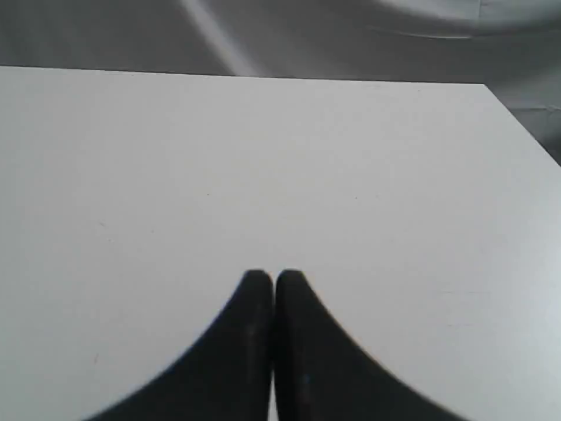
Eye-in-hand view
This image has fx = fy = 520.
In terms of depth, which comes first from the camera: the spot at (497, 197) or the spot at (169, 97)? Answer: The spot at (497, 197)
In terms of depth, which comes first from the camera: the spot at (254, 144) or the spot at (37, 230)? Answer: The spot at (37, 230)
In terms of depth, which comes first from the camera: the spot at (193, 378) or the spot at (350, 120)? Answer: The spot at (193, 378)
What is the direct line distance between the spot at (350, 120) and the spot at (254, 144)? No need to be exact. Answer: ~0.14 metres
How much distance separates the camera from the spot at (75, 235)? No need to be exact. Answer: ~0.39 metres
how far away is the spot at (37, 230) from the spot at (75, 235)
No need to be exact. Answer: ~0.03 metres
How far apart are the spot at (193, 378) and the spot at (497, 197) in real space, point to point? No need to be exact. Answer: ~0.49 metres
